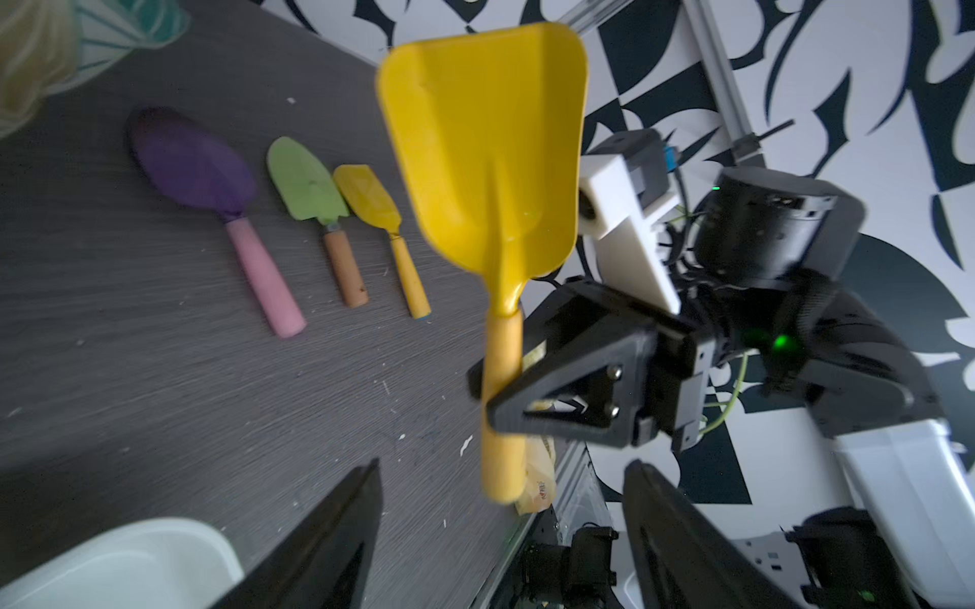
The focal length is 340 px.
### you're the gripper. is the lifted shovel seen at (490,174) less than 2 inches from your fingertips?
no

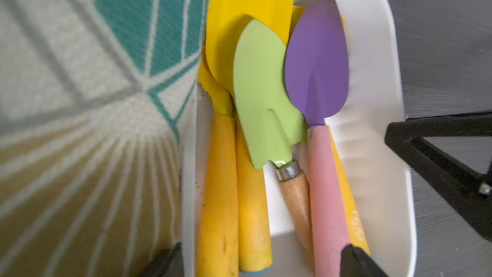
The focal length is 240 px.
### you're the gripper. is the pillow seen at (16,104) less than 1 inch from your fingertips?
no

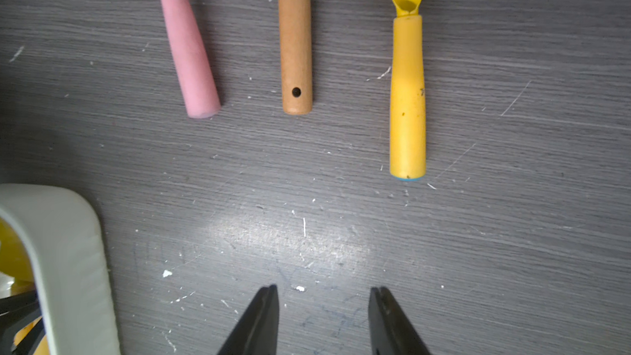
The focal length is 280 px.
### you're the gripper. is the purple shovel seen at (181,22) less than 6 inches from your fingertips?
no

